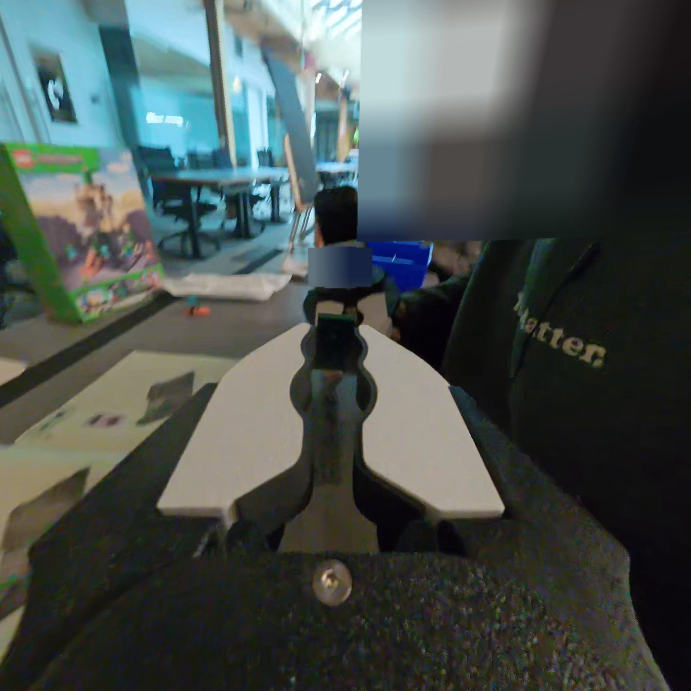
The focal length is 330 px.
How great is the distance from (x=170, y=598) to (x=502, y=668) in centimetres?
4.5

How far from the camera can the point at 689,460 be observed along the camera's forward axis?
166mm

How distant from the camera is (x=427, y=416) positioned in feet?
0.275

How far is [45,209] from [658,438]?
74.1 centimetres

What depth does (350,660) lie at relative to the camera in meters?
0.041

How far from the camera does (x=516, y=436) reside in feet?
0.894

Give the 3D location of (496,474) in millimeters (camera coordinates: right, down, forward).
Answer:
(32, 27, 70)

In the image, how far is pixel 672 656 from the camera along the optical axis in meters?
0.178

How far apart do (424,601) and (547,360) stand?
0.823 ft

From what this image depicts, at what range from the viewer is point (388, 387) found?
93mm

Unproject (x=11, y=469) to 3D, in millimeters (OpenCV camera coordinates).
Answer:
(-288, 107, 278)

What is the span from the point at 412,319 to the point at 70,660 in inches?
16.86

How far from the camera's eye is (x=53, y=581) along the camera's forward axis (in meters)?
0.050

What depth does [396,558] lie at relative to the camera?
0.052 meters

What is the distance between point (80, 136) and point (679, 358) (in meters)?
6.767

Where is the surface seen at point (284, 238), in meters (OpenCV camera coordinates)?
(-0.273, -0.474, 1.490)

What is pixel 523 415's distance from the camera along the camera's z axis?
265 millimetres
